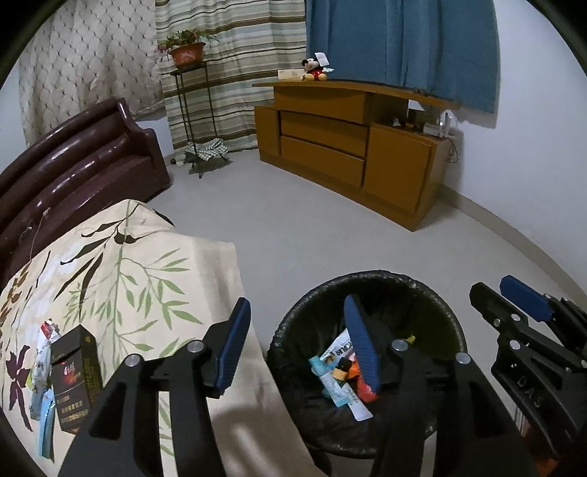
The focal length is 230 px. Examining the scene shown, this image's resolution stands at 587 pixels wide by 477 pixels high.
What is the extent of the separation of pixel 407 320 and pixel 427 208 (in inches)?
41.54

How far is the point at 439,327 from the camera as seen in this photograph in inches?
9.76

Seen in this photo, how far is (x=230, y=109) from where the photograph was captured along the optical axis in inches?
66.98

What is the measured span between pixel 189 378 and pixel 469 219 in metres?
1.647

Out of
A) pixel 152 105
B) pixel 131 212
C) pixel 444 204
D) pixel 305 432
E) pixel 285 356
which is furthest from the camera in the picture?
pixel 152 105

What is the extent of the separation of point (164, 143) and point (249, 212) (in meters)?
1.514

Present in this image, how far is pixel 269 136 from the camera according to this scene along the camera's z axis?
5.038 ft

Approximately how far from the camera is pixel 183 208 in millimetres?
1373

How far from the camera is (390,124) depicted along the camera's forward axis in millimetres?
929

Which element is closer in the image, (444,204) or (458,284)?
(458,284)

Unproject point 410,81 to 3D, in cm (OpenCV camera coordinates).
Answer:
(72.9, -106.2, 101.9)

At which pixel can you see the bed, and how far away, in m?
(146,264), 0.193 m

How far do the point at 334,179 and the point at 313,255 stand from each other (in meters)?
0.567

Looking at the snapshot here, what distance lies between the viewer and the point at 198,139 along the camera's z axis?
1.743 metres

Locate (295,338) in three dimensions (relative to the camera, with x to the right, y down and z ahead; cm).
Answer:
(-0.2, 12.1, 28.3)

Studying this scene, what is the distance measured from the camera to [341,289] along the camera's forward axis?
31.2 cm

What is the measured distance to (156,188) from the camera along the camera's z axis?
1511 millimetres

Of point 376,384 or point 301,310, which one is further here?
point 301,310
